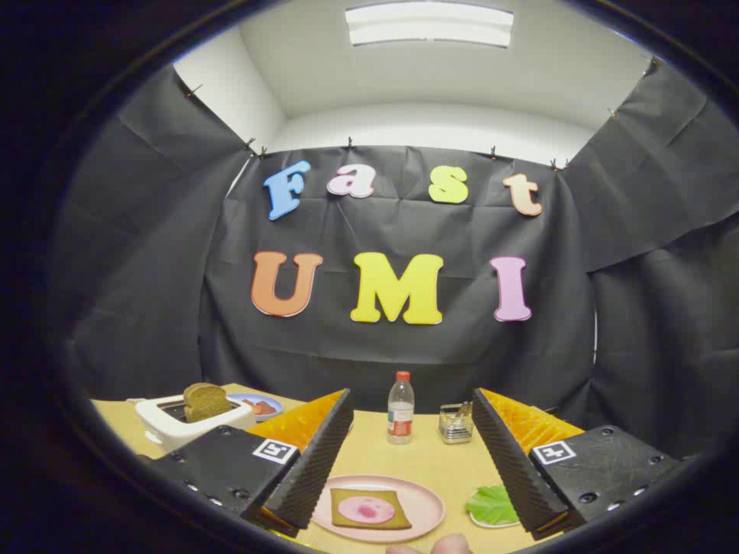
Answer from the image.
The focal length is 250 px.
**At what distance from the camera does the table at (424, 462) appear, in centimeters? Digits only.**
37.5

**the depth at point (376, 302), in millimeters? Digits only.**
970

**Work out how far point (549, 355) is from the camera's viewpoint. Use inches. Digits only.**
29.6

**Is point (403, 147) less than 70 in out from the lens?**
Yes.

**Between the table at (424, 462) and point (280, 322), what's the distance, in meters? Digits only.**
0.787

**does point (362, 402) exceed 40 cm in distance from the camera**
Yes.

